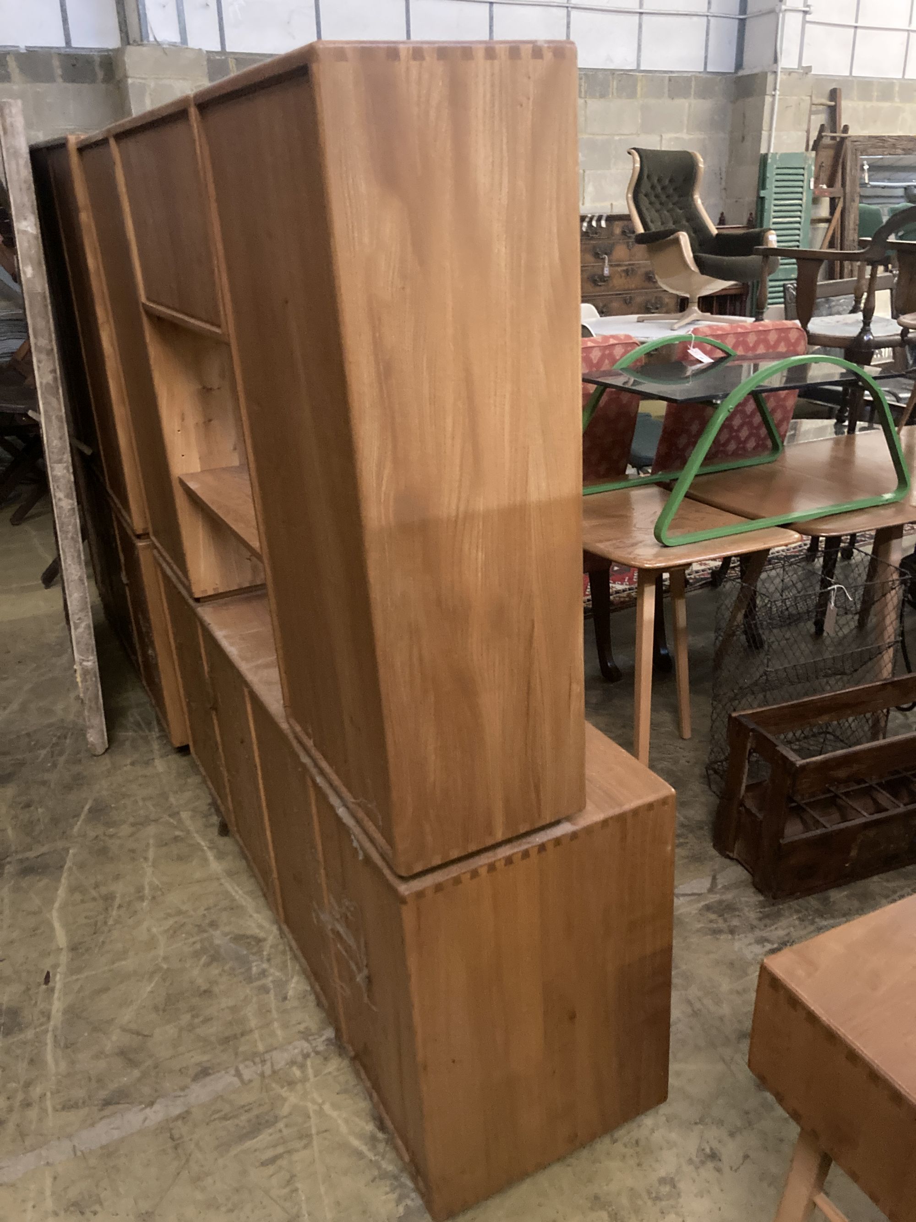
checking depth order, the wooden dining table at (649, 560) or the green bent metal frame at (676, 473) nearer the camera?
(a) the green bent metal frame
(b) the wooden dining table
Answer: (b) the wooden dining table
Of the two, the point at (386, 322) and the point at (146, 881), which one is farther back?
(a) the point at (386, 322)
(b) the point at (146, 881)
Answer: (b) the point at (146, 881)
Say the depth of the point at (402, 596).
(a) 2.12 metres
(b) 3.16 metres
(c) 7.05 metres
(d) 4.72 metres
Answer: (a) 2.12 metres
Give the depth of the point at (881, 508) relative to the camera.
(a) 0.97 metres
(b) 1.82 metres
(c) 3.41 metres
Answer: (c) 3.41 metres
